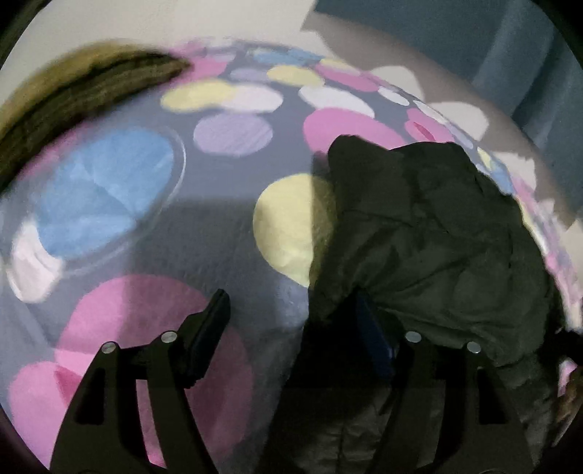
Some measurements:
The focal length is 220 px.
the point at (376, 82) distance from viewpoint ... 40.9 cm
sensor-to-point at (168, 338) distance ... 6.9 cm
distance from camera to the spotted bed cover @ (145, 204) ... 12.8 cm
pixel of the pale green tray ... not in the image
